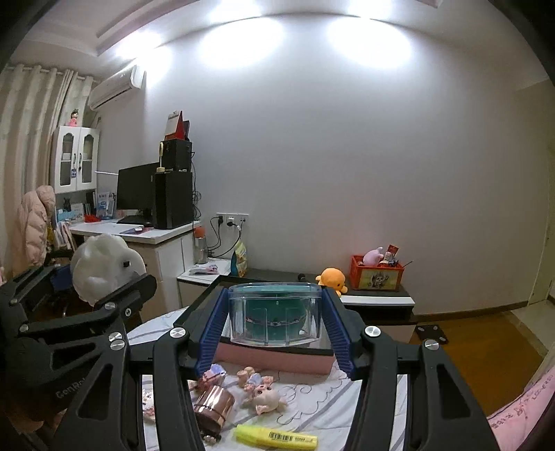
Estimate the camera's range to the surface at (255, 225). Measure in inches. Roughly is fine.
59
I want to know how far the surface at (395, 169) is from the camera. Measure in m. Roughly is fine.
1.23
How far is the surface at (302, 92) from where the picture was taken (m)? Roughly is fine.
1.22
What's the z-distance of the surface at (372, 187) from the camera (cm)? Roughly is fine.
129
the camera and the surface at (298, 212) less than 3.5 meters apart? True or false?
true
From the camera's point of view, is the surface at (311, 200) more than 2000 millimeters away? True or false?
false
